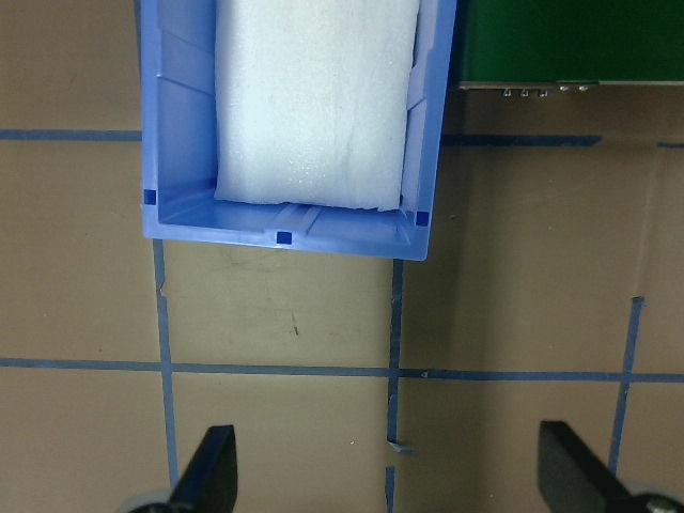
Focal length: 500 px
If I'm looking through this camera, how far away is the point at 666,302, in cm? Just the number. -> 49.3
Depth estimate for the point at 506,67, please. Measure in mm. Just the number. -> 379
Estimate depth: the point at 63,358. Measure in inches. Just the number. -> 20.7
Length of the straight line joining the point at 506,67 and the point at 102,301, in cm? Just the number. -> 43.8
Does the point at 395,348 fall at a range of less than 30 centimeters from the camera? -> No.
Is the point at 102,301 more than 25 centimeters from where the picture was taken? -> Yes.
